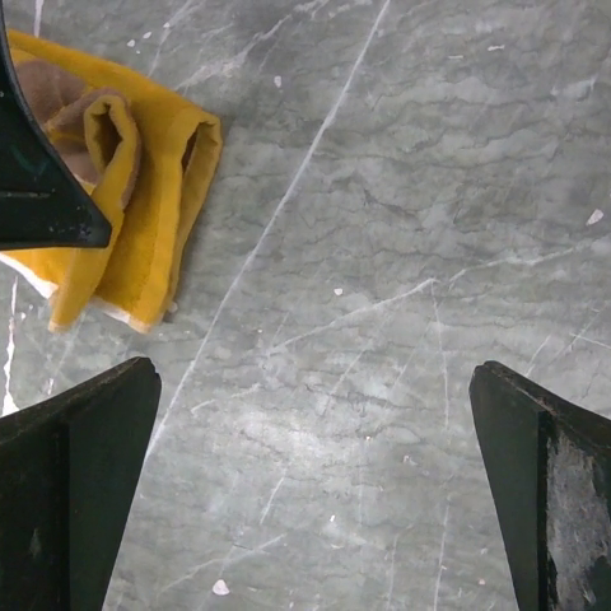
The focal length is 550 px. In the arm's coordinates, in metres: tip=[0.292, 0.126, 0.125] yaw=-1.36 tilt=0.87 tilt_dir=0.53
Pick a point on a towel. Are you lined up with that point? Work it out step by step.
Towel: at (135, 140)
Going straight down, the gripper lands at: (410, 329)
Offset right in the picture ≈ -0.129 m
Offset up in the picture ≈ 0.091 m
Picture right, in the arm's axes = (cos(yaw), sin(yaw)) = (cos(-1.36), sin(-1.36)) = (0.209, -0.978)
Picture up, in the arm's axes = (-sin(yaw), cos(yaw)) = (0.978, 0.209)
Move = offset right × picture right + offset up × picture up = -0.129 × (0.209, -0.978) + 0.091 × (0.978, 0.209) = (0.062, 0.145) m
Target = tip + move = (0.292, 0.126) + (0.062, 0.145) = (0.354, 0.271) m
Length of the move = √(0.062² + 0.145²) = 0.158 m
Lined up (within 0.02 m)? 0.158 ≥ 0.02, so no
